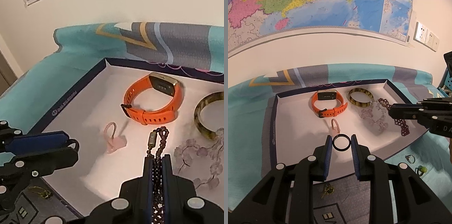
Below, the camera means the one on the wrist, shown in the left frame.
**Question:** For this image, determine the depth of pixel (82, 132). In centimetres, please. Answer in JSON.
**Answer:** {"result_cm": 25.6}

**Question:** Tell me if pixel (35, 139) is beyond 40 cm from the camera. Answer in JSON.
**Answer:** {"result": false}

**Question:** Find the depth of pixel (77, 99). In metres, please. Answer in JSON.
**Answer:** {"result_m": 0.291}

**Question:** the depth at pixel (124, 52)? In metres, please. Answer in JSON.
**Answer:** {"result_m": 0.392}

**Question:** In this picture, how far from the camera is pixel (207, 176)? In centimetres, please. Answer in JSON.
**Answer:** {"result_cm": 15.7}

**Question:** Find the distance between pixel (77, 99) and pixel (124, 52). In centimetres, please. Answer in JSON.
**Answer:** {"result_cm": 15.6}

